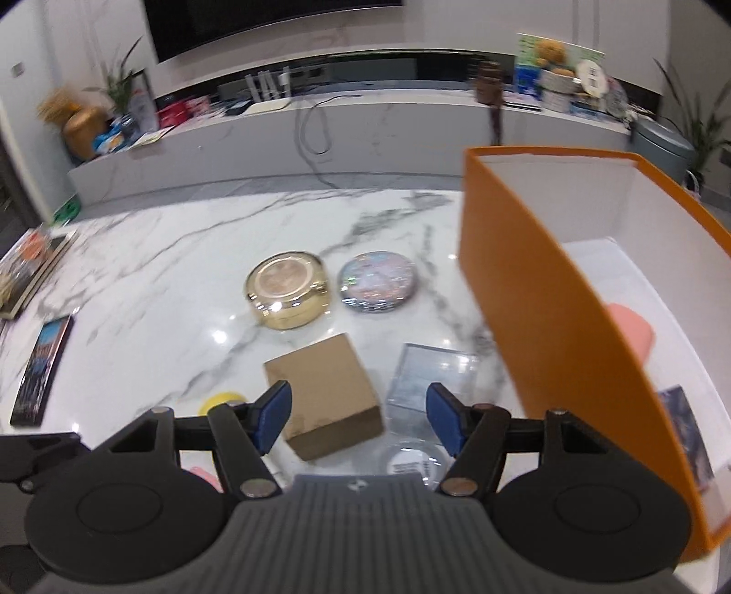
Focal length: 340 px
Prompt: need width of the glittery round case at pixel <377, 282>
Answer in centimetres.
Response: Best guess: 7.0 cm.

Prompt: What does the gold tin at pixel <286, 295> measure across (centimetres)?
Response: About 6.9 cm across.

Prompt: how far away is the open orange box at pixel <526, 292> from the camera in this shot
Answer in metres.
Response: It's 0.189 m away.

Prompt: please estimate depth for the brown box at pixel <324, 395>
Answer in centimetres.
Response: The camera is 19.3 cm from the brown box at pixel <324, 395>.

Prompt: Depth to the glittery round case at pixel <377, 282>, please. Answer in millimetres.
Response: 296 mm, roughly.

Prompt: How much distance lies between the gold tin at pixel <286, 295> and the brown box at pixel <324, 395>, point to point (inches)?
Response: That's roughly 4.4 in.

